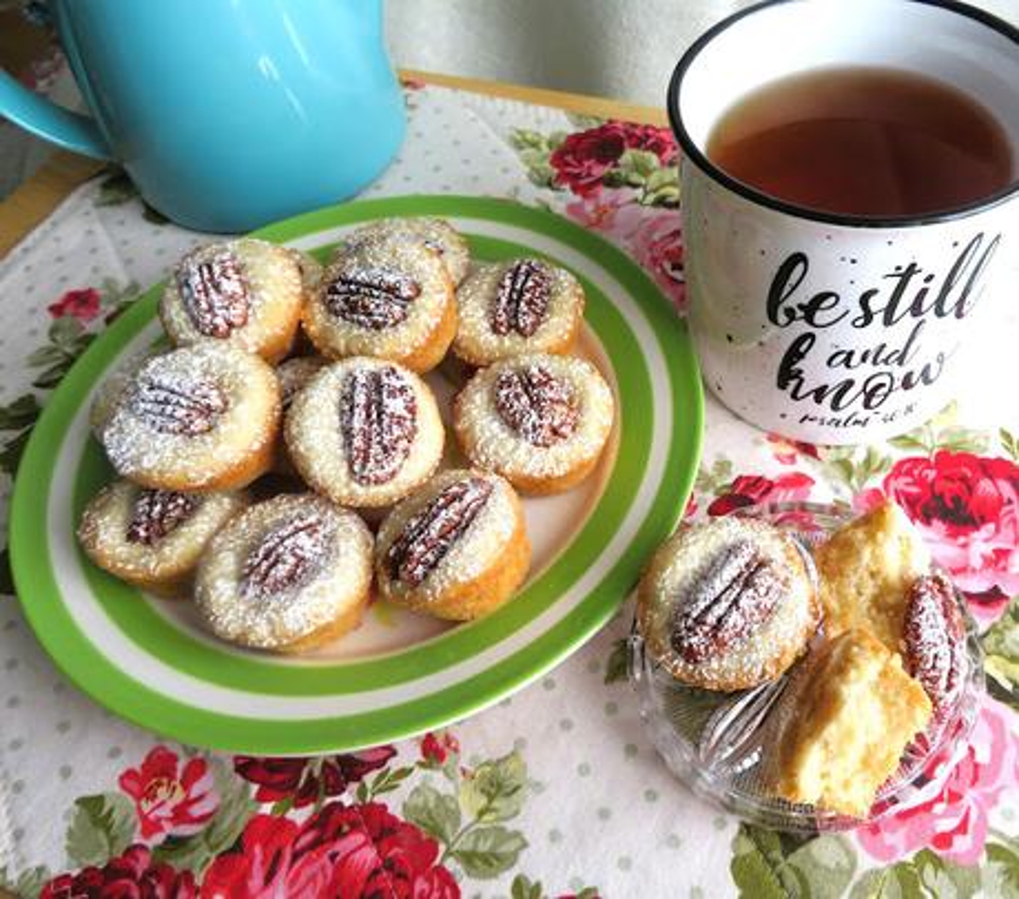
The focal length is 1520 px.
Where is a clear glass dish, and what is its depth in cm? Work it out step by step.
Pixel: (745, 716)
Edges: (643, 716), (971, 720)
Size in pixels = sqrt((971 - 643)**2 + (720 - 716)**2) = 328 px
Physical size ~ 8.2 cm
Distance = focal length * physical size / size in pixels = 1520 * 8.2 / 328 = 38.0 cm
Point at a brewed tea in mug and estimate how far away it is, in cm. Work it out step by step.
Pixel: (865, 142)
Edges: (712, 133), (1011, 151)
Size in pixels = sqrt((1011 - 712)**2 + (151 - 133)**2) = 300 px
Physical size ~ 8.2 cm
Distance = focal length * physical size / size in pixels = 1520 * 8.2 / 300 = 41.5 cm
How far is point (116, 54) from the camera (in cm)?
46.8
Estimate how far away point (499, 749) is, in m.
0.40
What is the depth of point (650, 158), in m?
0.54
